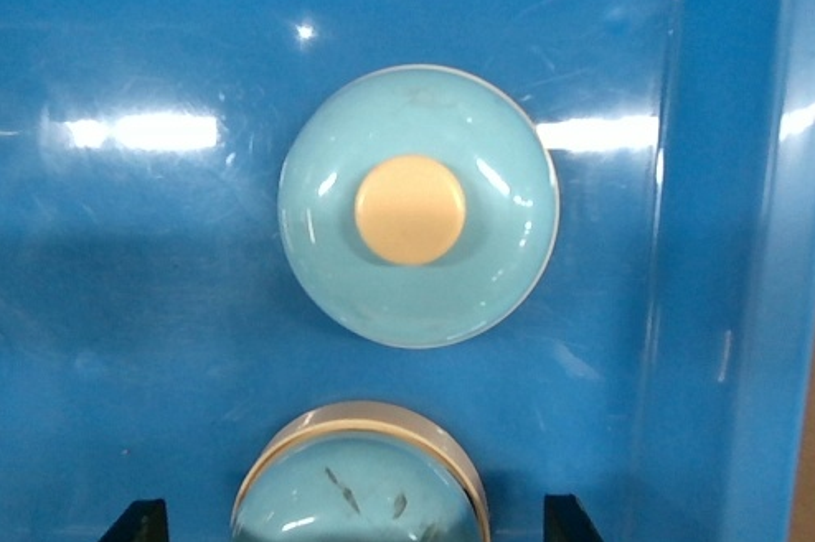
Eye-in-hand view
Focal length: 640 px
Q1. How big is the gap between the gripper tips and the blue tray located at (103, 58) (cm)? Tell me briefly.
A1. Close to 13.1 centimeters.

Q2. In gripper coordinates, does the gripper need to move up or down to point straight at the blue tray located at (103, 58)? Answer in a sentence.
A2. Shift up.

